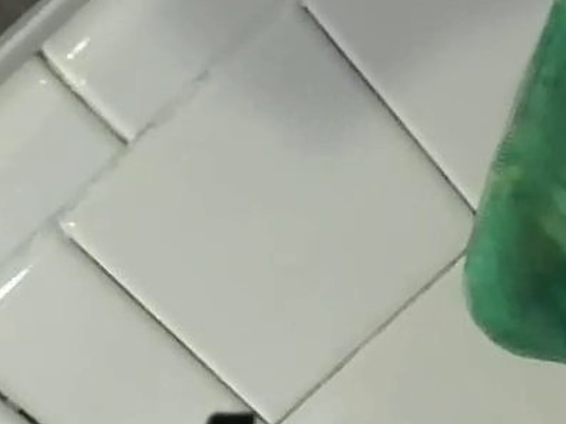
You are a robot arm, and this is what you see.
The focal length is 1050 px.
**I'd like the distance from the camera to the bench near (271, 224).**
0.379 metres

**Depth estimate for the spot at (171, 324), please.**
0.381 metres

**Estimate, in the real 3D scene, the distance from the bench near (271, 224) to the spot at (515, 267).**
0.096 metres

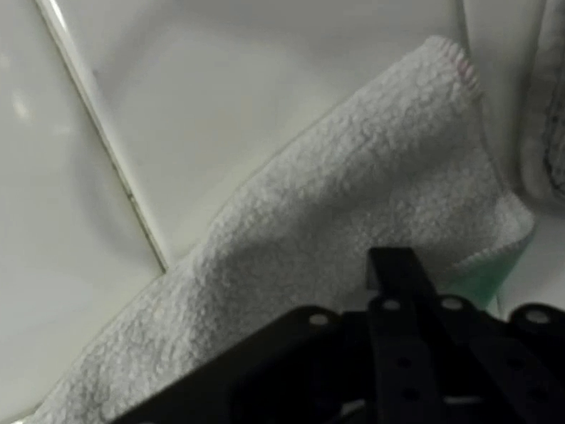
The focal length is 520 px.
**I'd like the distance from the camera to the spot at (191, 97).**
0.144 metres

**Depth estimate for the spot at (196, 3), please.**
0.137 metres

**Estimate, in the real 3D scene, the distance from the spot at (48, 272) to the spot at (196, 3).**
0.083 metres

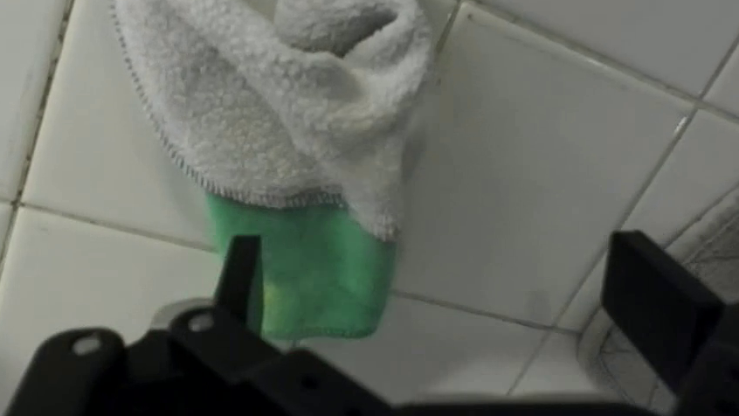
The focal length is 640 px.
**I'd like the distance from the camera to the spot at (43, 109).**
0.184 metres

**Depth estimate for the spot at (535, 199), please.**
0.256 metres

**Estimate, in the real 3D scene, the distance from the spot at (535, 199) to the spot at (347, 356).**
0.099 metres

